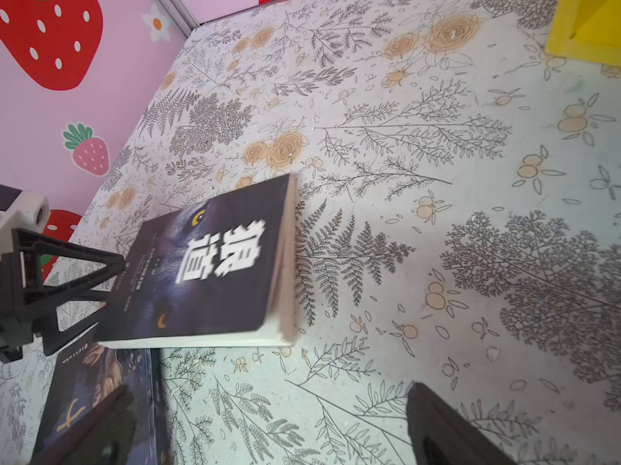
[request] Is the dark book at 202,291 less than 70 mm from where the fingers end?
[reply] no
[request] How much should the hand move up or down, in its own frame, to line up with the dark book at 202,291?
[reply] 53 mm down
